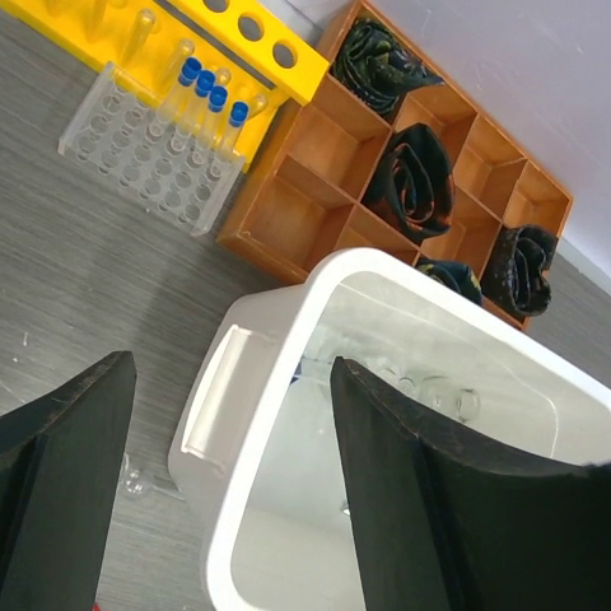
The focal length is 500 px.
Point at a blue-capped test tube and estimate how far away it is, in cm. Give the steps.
Pixel: (171, 107)
Opposite edges: (151, 142), (198, 60)
Span in pixels = √((198 - 151)² + (142 - 60)²) = 95 px
Real span ≈ 7.5 cm
Depth = focal length · real span / span in pixels = 500 · 7.5 / 95 = 39.5 cm
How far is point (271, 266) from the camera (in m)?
0.443
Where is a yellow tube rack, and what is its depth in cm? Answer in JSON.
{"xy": [236, 35], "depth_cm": 35.7}
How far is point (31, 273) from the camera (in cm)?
39.0
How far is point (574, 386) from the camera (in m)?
0.381
